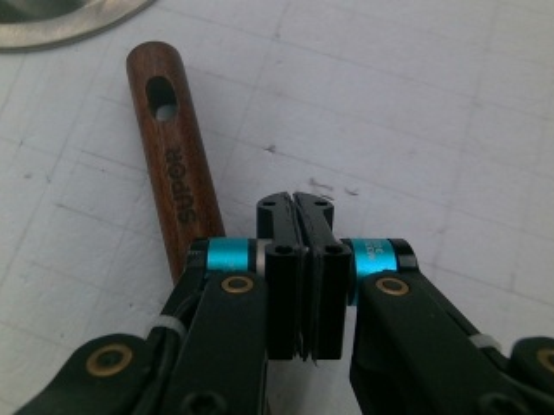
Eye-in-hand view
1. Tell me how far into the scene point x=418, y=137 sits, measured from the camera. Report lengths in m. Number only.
0.126
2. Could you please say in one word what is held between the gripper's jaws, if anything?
Nothing
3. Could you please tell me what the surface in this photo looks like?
A white surface with faint grid lines
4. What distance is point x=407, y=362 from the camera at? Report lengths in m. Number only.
0.053
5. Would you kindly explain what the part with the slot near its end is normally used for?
It is normally used for gripping a utensil, and the slot lets it be hung up.
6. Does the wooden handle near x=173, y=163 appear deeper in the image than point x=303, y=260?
Yes
